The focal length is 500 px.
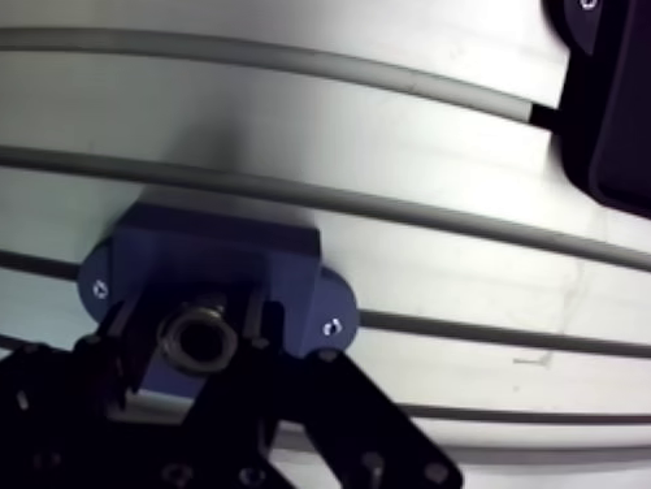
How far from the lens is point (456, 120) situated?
0.586ft

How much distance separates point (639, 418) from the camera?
0.257 meters

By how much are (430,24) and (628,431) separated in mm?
266

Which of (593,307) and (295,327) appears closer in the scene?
(295,327)

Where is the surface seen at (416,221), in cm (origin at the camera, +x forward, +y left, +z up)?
(19.9, -3.7, 0.9)

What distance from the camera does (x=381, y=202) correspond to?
0.646 feet

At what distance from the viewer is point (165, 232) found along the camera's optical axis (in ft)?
0.551

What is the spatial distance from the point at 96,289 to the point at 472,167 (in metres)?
0.160

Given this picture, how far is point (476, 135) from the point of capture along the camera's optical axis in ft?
0.595

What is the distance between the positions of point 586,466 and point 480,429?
85mm

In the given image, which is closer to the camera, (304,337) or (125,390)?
(125,390)

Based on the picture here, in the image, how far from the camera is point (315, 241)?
184mm

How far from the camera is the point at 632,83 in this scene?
0.168 meters

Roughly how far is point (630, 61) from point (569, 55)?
0.028 meters

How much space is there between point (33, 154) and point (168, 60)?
7.4 cm

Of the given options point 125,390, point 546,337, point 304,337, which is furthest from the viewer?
point 546,337

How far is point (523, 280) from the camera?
20.8cm

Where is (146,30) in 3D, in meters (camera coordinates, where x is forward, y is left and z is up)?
(0.160, 0.064, 0.078)

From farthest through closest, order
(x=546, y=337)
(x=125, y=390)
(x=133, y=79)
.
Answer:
1. (x=546, y=337)
2. (x=133, y=79)
3. (x=125, y=390)

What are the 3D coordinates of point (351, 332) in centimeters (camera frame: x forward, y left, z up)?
(20.3, -1.1, -3.6)

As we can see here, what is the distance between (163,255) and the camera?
170mm

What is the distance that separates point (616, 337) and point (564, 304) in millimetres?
45

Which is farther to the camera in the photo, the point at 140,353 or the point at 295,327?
the point at 295,327
